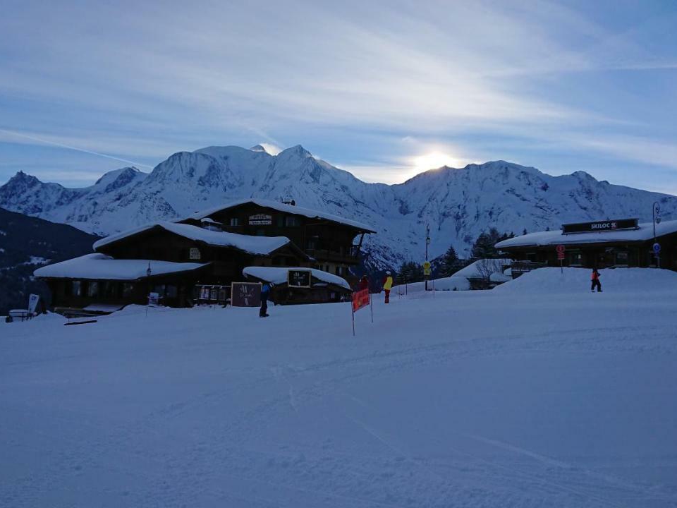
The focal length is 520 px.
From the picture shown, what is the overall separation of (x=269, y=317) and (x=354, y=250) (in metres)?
43.6

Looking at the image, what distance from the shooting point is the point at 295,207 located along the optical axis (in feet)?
175

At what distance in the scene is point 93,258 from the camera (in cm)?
4095

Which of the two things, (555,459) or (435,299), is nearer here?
(555,459)

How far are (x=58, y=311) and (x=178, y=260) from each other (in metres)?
10.1

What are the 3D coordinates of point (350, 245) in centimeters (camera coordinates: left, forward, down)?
(-141, 6128, -104)

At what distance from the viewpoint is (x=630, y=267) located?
43877 mm

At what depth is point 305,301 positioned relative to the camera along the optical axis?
3611 cm

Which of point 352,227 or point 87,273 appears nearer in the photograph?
point 87,273

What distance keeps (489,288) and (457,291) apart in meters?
17.5

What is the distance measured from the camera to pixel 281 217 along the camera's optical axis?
5335 cm

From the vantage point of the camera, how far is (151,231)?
40.6 metres

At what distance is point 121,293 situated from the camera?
39.1 metres

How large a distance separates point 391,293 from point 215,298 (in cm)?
1708

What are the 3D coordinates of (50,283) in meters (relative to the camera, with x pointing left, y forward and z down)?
(23.09, 40.38, 2.40)

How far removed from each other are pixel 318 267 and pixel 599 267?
26.0m

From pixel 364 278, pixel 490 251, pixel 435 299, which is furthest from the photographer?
pixel 490 251

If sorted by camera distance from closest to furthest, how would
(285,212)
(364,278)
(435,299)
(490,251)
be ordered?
1. (364,278)
2. (435,299)
3. (285,212)
4. (490,251)

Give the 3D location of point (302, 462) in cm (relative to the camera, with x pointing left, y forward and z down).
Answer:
(40, 581, 234)

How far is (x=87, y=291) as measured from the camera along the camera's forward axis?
39863 millimetres

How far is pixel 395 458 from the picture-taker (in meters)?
5.93

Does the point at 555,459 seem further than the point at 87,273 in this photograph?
No

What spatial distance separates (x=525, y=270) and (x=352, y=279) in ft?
52.6
